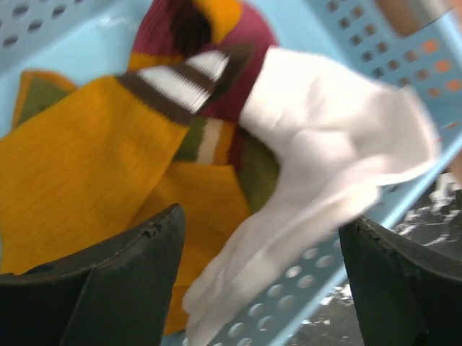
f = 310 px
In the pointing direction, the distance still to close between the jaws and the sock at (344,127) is 4.4 cm.
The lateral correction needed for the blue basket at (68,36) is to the left.
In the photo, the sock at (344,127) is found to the right of the gripper.
